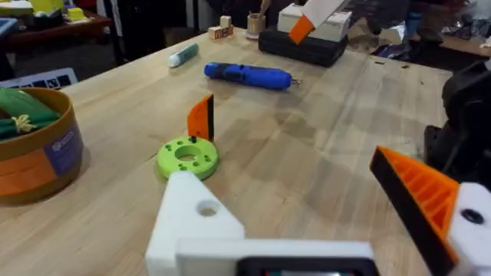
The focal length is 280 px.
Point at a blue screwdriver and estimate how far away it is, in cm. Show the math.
Pixel: (247, 74)
Endpoints: (204, 67), (291, 81)
Apparent span = √((291 − 204)² + (81 − 67)²) = 88 px
Physical span ≈ 20.7 cm
Distance from the camera = focal length × physical span ÷ apparent span = 280 × 20.7 ÷ 88 = 65.9 cm
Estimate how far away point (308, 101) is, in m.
0.608
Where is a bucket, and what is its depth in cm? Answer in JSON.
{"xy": [34, 153], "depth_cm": 31.6}
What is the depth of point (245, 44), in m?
0.910
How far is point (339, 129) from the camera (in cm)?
52.3
